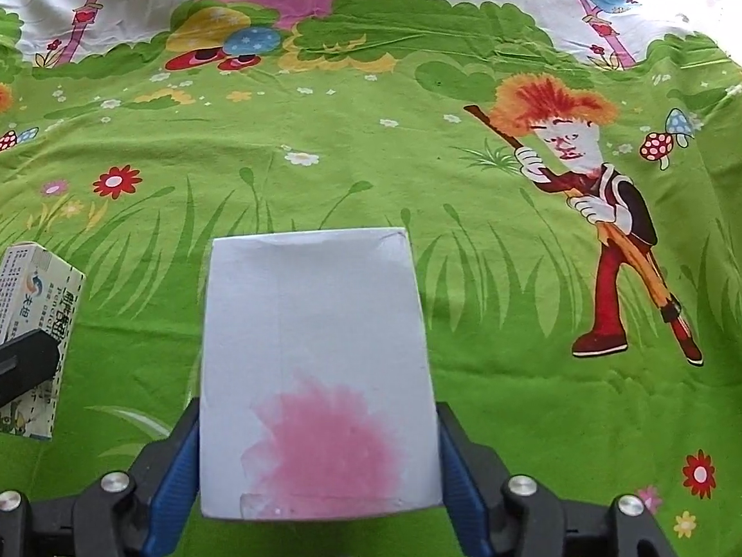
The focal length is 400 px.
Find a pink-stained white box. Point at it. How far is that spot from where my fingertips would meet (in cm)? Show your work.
Where the fingertips would meet: pixel (324, 410), depth ≈ 12.9 cm
Pink-stained white box: pixel (316, 371), depth ≈ 10.8 cm
Ahead = object depth - fingertip depth = 10.8 - 12.9 = -2.1 cm
Right of the fingertips ≈ -0.3 cm
Down from the fingertips ≈ -1.7 cm
Distance = √(ahead² + right² + down²) = √((-2.1)² + (-0.3)² + (-1.7)²) = 2.7 cm
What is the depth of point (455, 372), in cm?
16.6
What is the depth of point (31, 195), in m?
0.234
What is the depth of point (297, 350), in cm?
11.1
